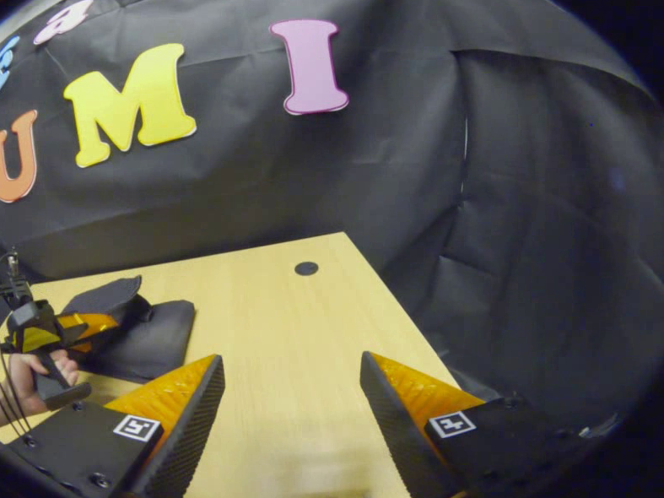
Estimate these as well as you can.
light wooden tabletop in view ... yes
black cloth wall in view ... yes
